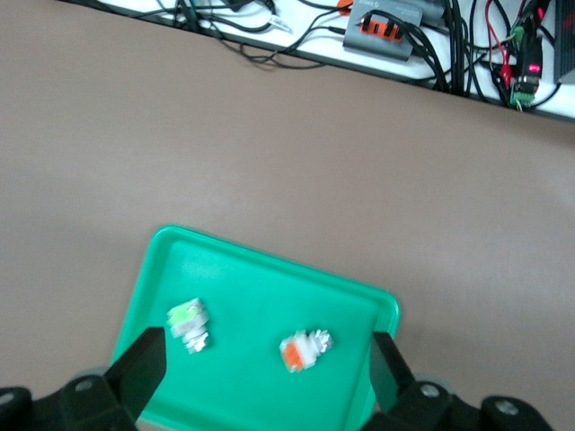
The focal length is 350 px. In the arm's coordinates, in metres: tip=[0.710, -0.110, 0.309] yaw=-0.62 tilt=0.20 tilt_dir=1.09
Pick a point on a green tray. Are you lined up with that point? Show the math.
Green tray: at (260, 296)
Going straight down, the gripper lands at: (290, 290)
Error right in the image ≈ -0.040 m
Error up in the image ≈ -0.008 m
Image right, in the arm's axes = (cos(yaw), sin(yaw)) = (cos(-0.62), sin(-0.62)) = (0.814, -0.581)
Image up, in the arm's axes = (-sin(yaw), cos(yaw)) = (0.581, 0.814)
Move = error right × image right + error up × image up = -0.040 × (0.814, -0.581) + (-0.008) × (0.581, 0.814) = (-0.037, 0.017) m
Target = tip + move = (0.710, -0.110) + (-0.037, 0.017) = (0.673, -0.093) m
Distance to move = √((-0.037)² + 0.017²) = 0.041 m
Lined up (within 0.02 m)? 0.041 ≥ 0.02, so no
